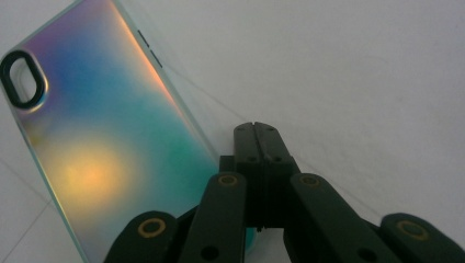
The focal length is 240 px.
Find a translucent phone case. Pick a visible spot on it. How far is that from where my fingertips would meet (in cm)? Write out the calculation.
Where the fingertips would meet: pixel (250, 145), depth ≈ 11.2 cm
Translucent phone case: pixel (118, 146), depth ≈ 10.0 cm
Forward = object depth - fingertip depth = 10.0 - 11.2 = -1.2 cm
Right of the fingertips ≈ -5.6 cm
Down from the fingertips ≈ 0.0 cm
Total distance = √(forward² + right² + down²) = √((-1.2)² + (-5.6)² + 0.0²) = 5.7 cm
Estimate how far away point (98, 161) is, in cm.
10.0
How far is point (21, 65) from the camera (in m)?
0.132
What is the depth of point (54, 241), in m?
0.118
